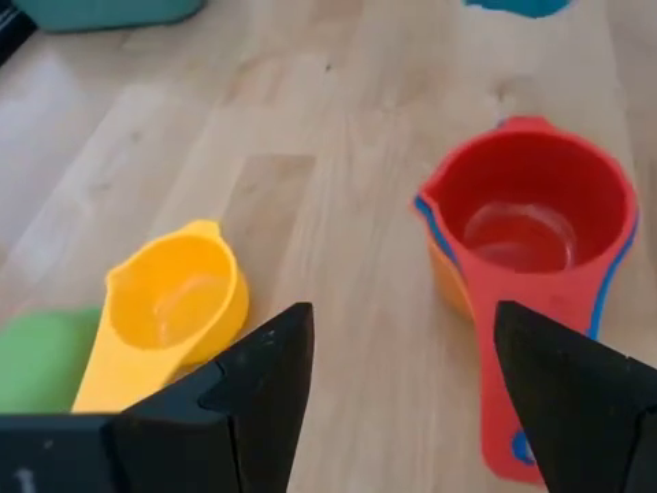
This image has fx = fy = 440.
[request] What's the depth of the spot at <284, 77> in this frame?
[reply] roughly 34.9 cm
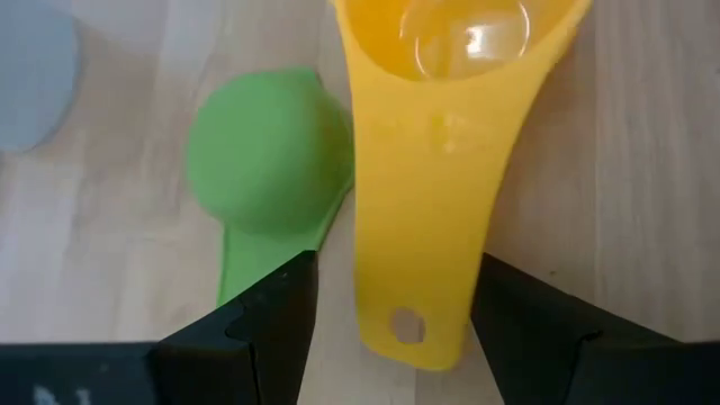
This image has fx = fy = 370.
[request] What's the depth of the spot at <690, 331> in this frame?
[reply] roughly 8.7 cm
